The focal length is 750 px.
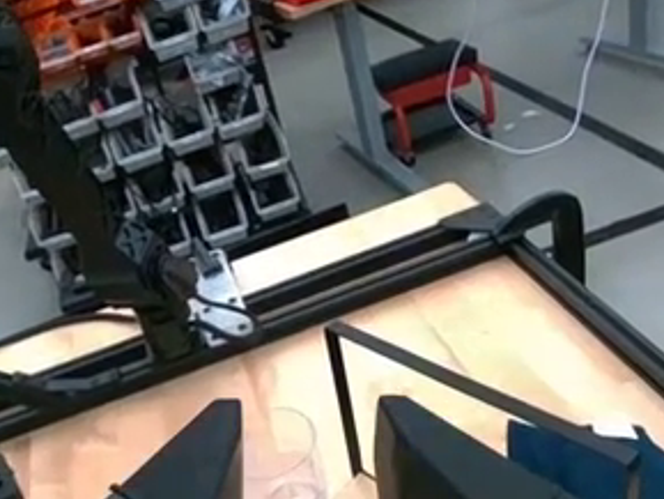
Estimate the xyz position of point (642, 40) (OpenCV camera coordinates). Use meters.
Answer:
(1.183, -0.802, 3.113)

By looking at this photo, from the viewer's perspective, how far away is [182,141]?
7.406 ft

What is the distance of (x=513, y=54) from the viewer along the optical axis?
11.645 feet

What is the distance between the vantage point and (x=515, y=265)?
2.606ft

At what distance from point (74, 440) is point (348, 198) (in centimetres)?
204.4

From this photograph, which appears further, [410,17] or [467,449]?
[410,17]

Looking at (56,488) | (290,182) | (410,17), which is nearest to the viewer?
(56,488)

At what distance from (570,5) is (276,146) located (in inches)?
86.74

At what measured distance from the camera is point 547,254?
2.521ft

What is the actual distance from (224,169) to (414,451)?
7.605ft

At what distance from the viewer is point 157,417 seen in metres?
0.716

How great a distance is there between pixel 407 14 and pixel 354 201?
2.148m

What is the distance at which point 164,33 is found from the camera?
211.0cm

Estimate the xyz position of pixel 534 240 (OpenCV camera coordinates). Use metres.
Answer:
(0.208, -0.008, 0.815)

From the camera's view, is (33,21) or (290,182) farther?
(290,182)

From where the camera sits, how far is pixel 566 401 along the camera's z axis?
2.049 feet

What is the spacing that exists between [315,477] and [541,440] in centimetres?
18.4

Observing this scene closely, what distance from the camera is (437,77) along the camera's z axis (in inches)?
110.11

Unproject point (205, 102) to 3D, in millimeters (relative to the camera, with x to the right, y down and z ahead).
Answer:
(-386, -439, 2238)

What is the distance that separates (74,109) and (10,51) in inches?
69.16

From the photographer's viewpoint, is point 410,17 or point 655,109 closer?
point 655,109

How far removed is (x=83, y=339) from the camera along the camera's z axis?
33.32 inches

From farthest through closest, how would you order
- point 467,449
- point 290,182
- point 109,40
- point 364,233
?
point 290,182 > point 109,40 > point 364,233 > point 467,449
